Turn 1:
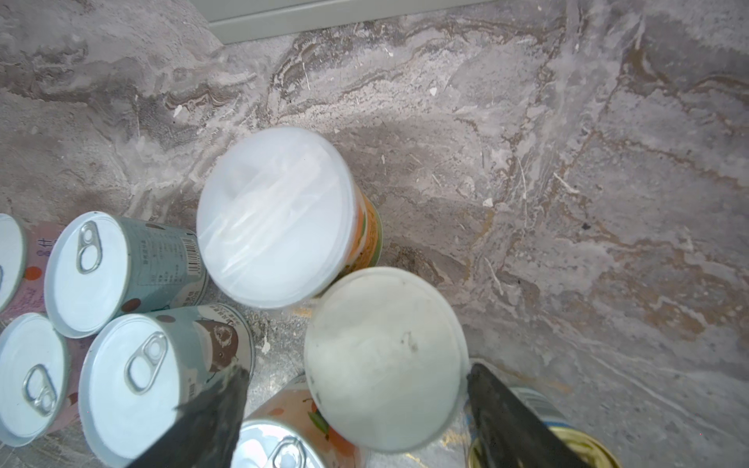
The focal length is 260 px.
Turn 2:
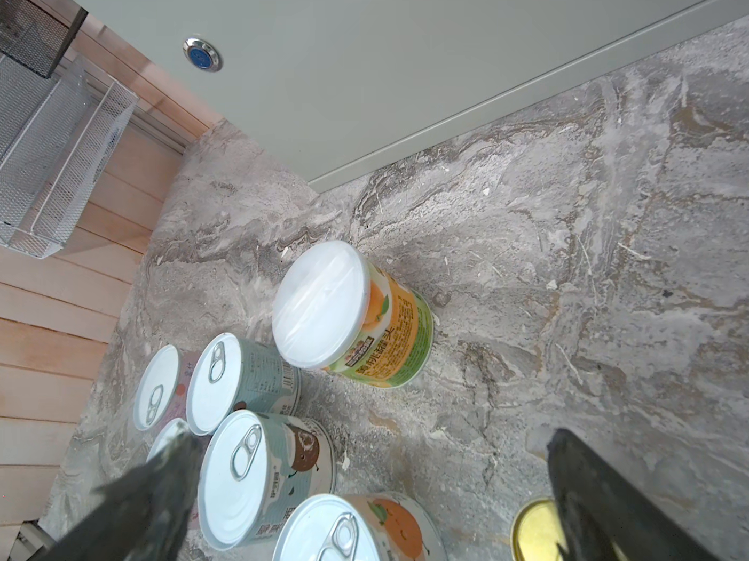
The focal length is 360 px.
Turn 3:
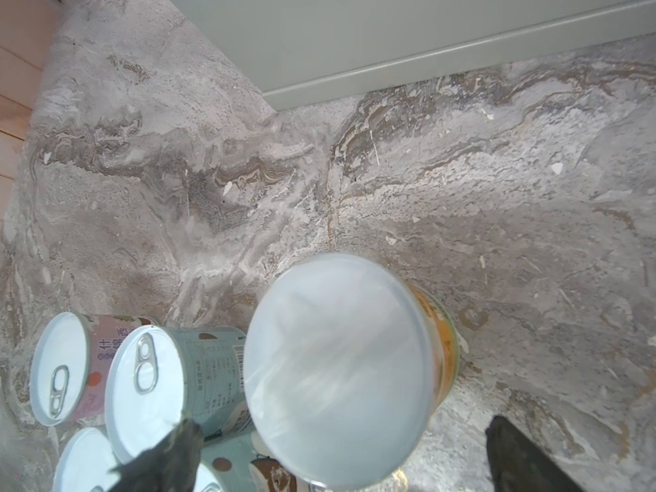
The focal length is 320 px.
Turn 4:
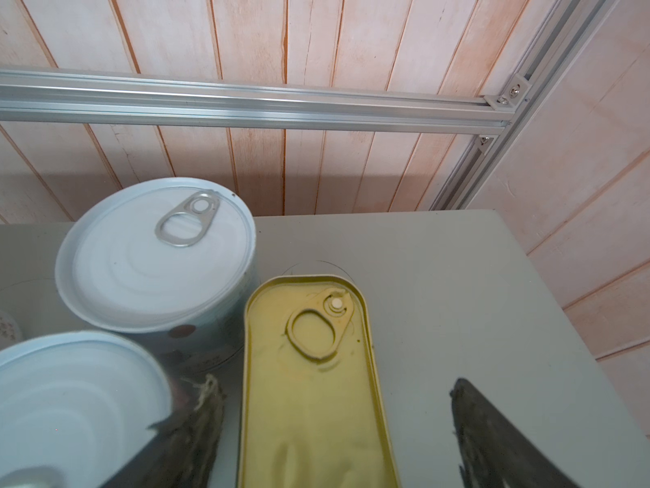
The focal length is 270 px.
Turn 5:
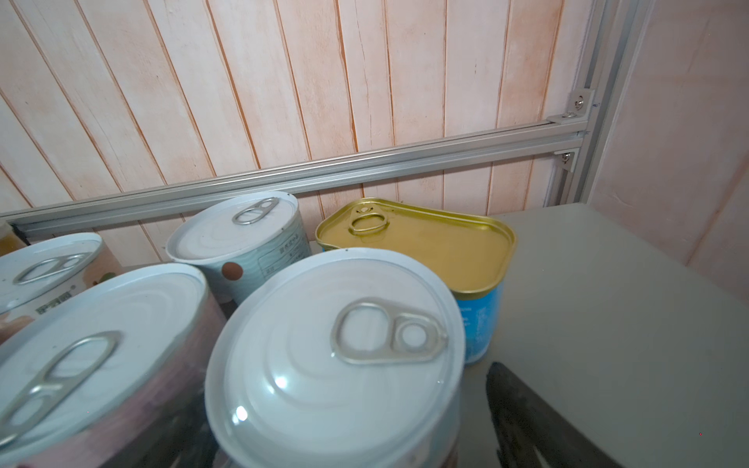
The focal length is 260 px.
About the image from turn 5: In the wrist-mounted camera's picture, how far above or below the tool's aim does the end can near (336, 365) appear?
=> Should be 1.0 inches up.
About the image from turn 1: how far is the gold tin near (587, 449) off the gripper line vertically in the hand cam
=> About 1.2 inches down.
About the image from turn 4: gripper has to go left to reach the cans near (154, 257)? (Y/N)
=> Y.
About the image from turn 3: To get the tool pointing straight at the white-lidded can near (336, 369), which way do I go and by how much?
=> Slide 0.0 inches left and 0.2 inches up.
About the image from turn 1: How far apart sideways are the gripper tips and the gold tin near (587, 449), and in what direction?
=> Just about 3.6 inches right.
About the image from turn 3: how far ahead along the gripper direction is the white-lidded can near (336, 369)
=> About 0.7 inches.
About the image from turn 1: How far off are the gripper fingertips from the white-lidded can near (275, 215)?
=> The gap is 2.6 inches.
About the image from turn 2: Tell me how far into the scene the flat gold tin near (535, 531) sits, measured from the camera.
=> 5.5 inches, roughly.
